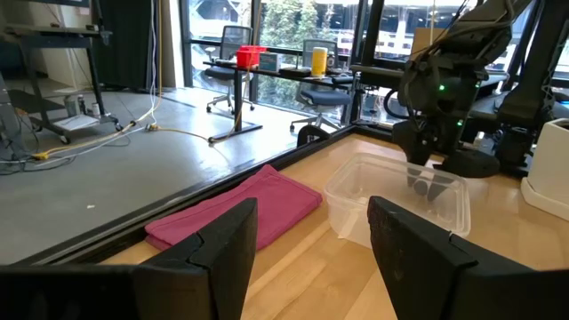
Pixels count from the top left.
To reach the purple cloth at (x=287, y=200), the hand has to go left.
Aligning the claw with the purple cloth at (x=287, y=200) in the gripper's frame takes 1cm left and 15cm down.
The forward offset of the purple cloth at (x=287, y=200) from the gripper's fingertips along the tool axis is 29cm.
